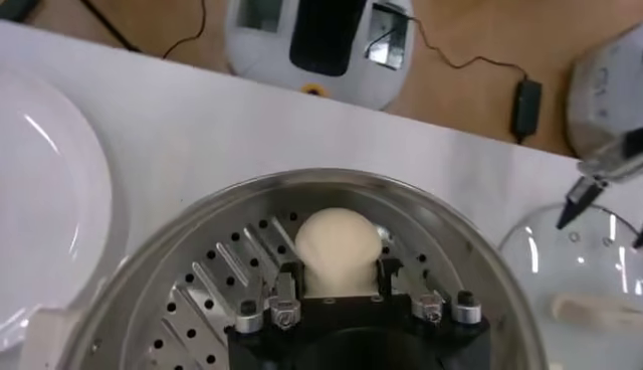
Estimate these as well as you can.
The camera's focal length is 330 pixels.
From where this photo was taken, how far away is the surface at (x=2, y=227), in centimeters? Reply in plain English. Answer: The surface at (x=2, y=227) appears at a camera distance of 35 centimeters.
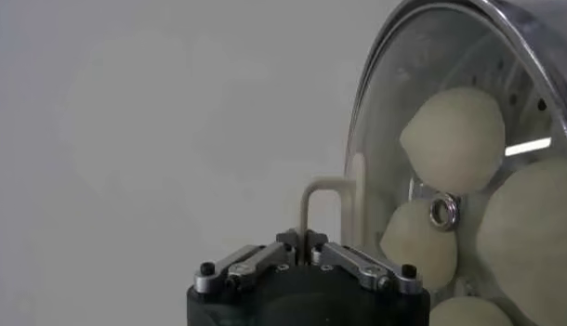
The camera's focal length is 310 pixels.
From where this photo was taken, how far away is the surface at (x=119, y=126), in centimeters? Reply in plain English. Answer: The surface at (x=119, y=126) appears at a camera distance of 52 centimeters.
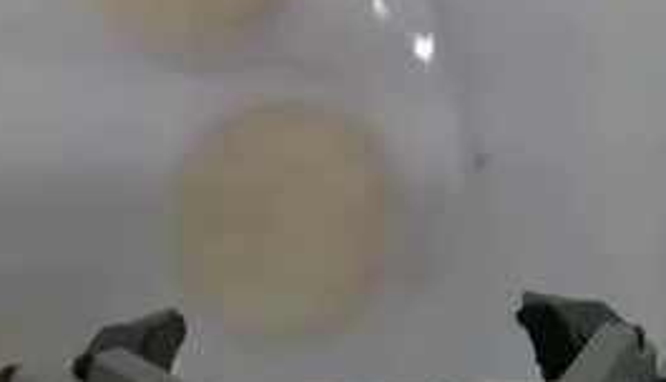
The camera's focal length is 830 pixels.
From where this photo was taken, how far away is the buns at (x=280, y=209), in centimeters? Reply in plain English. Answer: The buns at (x=280, y=209) appears at a camera distance of 32 centimeters.
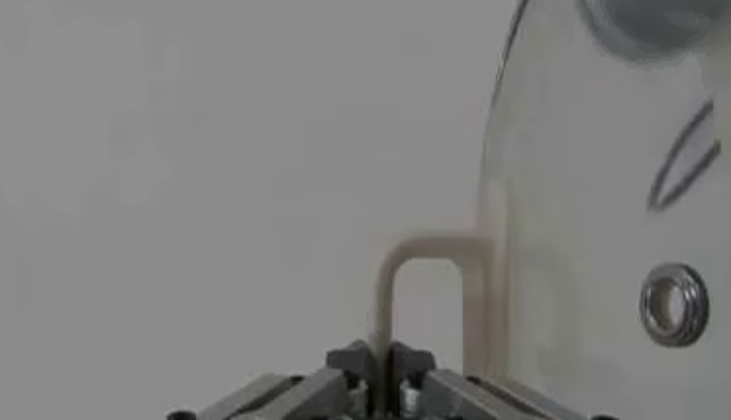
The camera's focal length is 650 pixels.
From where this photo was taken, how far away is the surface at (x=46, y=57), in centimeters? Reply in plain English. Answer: The surface at (x=46, y=57) appears at a camera distance of 53 centimeters.
